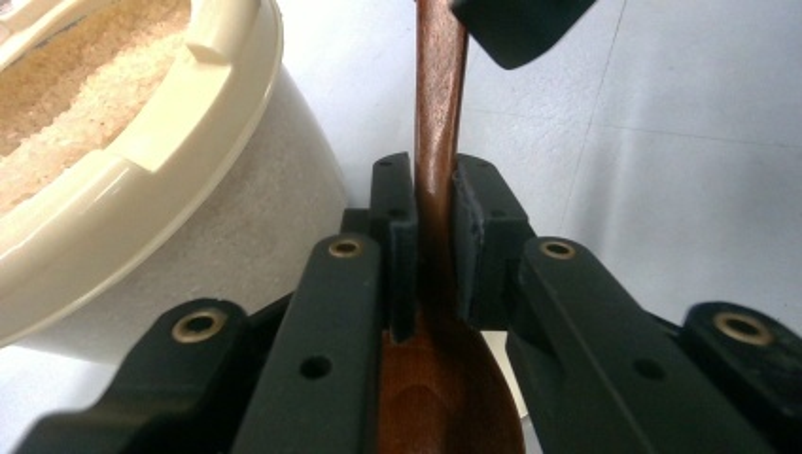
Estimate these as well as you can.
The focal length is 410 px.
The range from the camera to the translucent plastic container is 5.7in.
